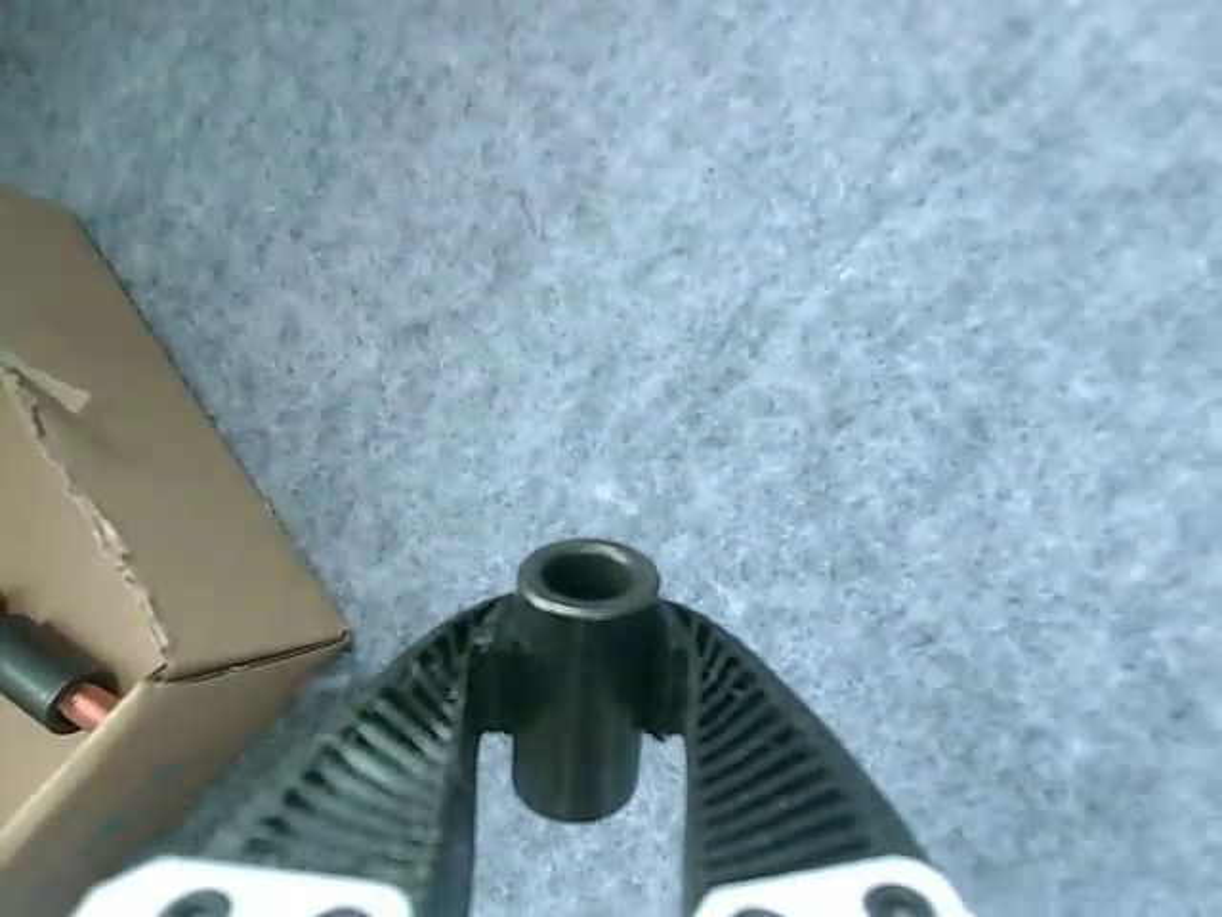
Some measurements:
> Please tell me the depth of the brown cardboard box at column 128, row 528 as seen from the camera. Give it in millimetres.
165 mm
